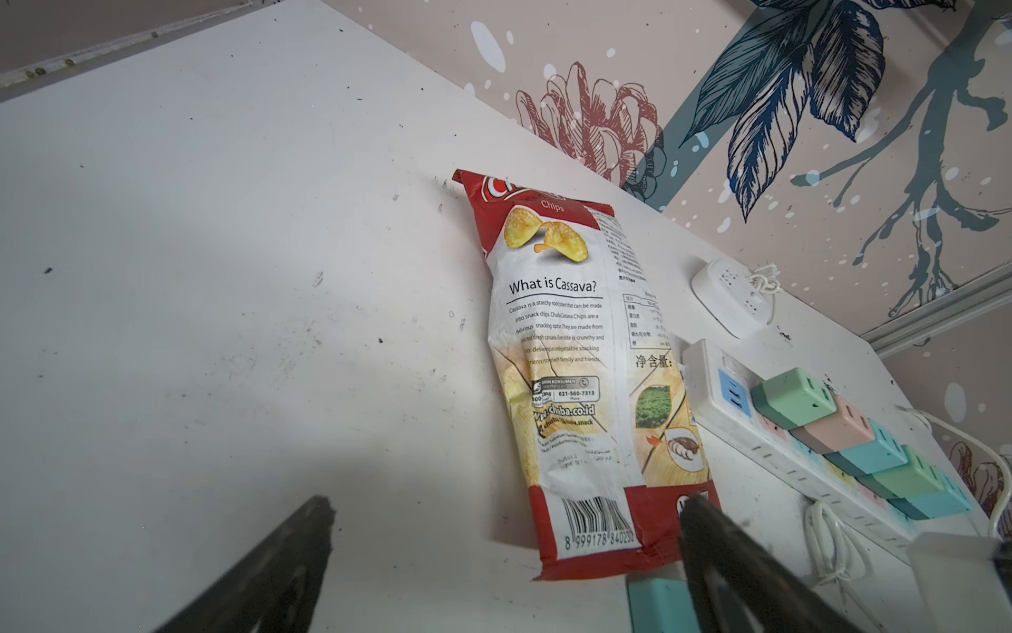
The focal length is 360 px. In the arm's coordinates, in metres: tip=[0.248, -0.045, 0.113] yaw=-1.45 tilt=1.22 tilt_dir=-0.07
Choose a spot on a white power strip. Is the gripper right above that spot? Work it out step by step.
White power strip: at (718, 379)
Spot straight below the gripper: (395, 568)
Gap right in the picture: about 0.263 m
Gap up in the picture: about 0.141 m
Picture right, in the arm's axes = (cos(yaw), sin(yaw)) = (cos(-1.45), sin(-1.45)) = (0.121, -0.993)
Picture up, in the arm's axes = (-sin(yaw), cos(yaw)) = (0.993, 0.121)
Move = gap right * picture right + gap up * picture up = 0.263 * (0.121, -0.993) + 0.141 * (0.993, 0.121) = (0.172, -0.244) m
Goal = tip + move = (0.248, -0.045) + (0.172, -0.244) = (0.420, -0.289) m
Length of the move = sqrt(0.172^2 + (-0.244)^2) = 0.299 m
Lined up (within 0.02 m)? 0.299 >= 0.02, so no
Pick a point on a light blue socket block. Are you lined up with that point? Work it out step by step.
Light blue socket block: at (876, 456)
Spot straight below the gripper: (395, 568)
Gap right in the picture: about 0.395 m
Gap up in the picture: about 0.085 m
Picture right, in the arm's axes = (cos(yaw), sin(yaw)) = (cos(-1.45), sin(-1.45)) = (0.121, -0.993)
Picture up, in the arm's axes = (-sin(yaw), cos(yaw)) = (0.993, 0.121)
Move = gap right * picture right + gap up * picture up = 0.395 * (0.121, -0.993) + 0.085 * (0.993, 0.121) = (0.132, -0.382) m
Goal = tip + move = (0.248, -0.045) + (0.132, -0.382) = (0.380, -0.427) m
Length of the move = sqrt(0.132^2 + (-0.382)^2) = 0.404 m
Lined up (within 0.02 m)? 0.404 >= 0.02, so no
